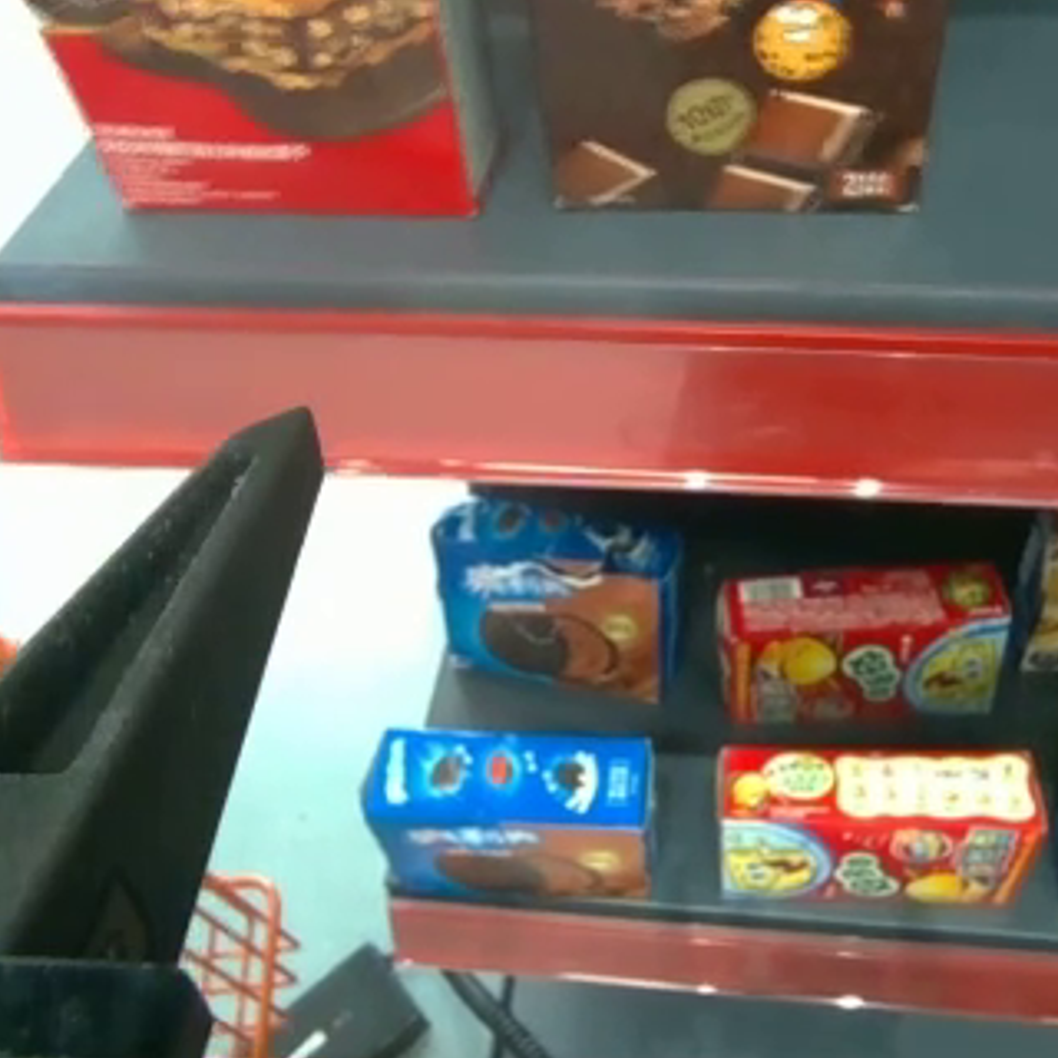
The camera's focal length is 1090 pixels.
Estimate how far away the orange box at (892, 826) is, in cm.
50.8
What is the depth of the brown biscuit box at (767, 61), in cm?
23.9
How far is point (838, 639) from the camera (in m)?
0.58
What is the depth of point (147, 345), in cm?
26.0
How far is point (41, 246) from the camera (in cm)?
26.7
